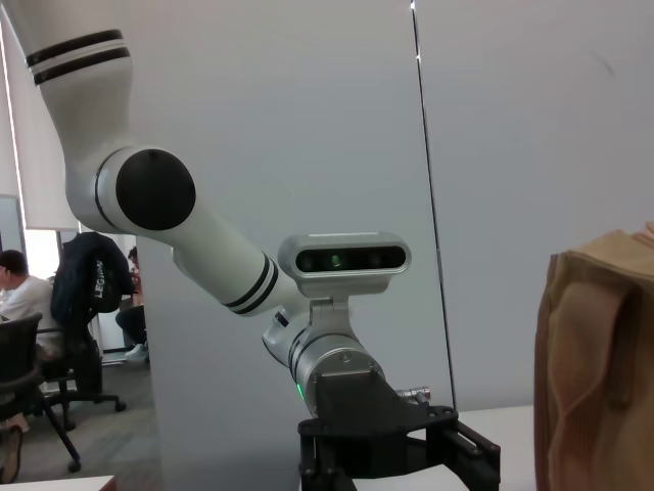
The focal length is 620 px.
<question>does the spot at pixel (415, 384) sit closer to the lens than the spot at pixel (2, 169) does</question>
<answer>Yes.</answer>
<question>Now determine: the spot at pixel (71, 319) or the spot at pixel (562, 229), which is farther from the camera?</question>
<answer>The spot at pixel (71, 319).</answer>
<question>For this image, is the spot at pixel (263, 17) less than 30 cm away from the camera?</question>
<answer>No.</answer>
<question>Depth of the spot at pixel (189, 128) from the viewer?</question>
<answer>Approximately 81.1 cm.</answer>
<question>What is the true 3D distance from the spot at pixel (71, 319) to the spot at pixel (631, 19)?</question>
<answer>Approximately 355.7 cm.</answer>
<question>Depth estimate for the spot at pixel (631, 19), please.</question>
<answer>Approximately 77.4 cm.</answer>
